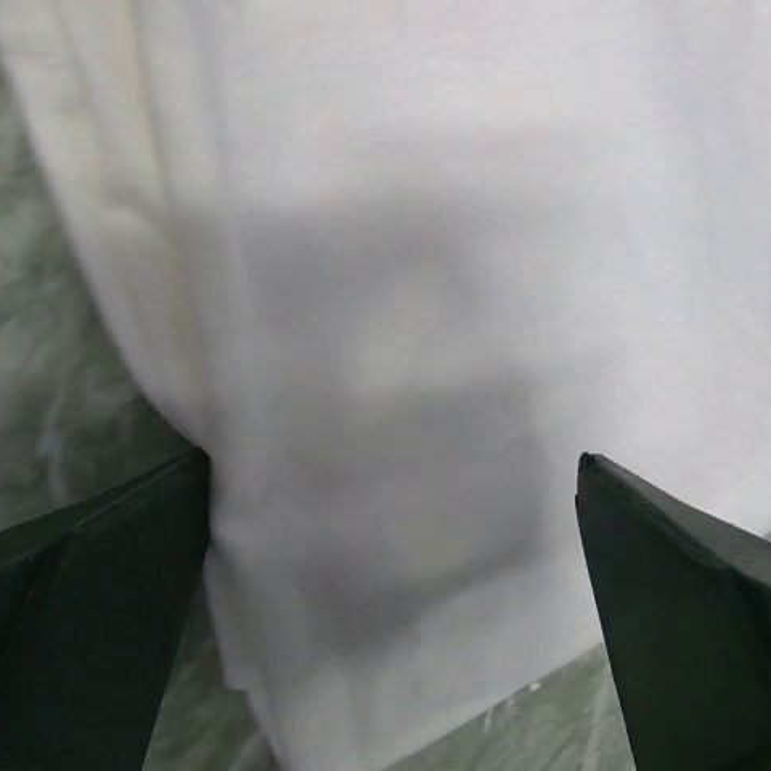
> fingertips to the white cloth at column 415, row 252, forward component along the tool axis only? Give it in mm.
46 millimeters.
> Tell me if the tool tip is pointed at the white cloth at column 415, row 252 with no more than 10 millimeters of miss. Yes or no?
No.
